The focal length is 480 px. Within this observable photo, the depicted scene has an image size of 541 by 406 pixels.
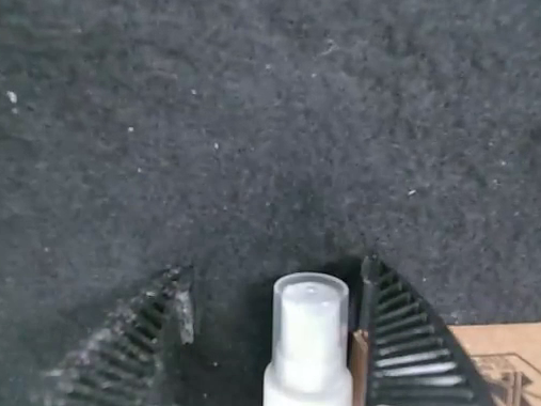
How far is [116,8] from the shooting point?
0.323 feet

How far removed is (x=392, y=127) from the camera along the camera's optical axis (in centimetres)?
12.0

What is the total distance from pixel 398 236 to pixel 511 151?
0.036 meters

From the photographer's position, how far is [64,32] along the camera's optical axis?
0.098m

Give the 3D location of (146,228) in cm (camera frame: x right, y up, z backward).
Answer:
(-2.9, -0.6, -11.3)

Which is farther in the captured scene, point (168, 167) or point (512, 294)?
point (512, 294)

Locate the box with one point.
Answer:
[526,388]

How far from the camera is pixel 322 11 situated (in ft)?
0.356

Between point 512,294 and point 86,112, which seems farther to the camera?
point 512,294

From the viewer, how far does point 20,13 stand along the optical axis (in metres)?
0.095

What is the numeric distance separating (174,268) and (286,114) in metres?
0.045

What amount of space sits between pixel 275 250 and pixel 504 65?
7.1 cm

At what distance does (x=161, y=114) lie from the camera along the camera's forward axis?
10.7cm

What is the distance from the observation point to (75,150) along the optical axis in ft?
0.343

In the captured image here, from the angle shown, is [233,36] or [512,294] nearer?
[233,36]

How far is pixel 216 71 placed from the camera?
0.107m

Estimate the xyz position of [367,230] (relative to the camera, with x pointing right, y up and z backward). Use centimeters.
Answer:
(2.5, -0.7, -12.7)

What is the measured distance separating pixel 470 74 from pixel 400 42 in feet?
0.065
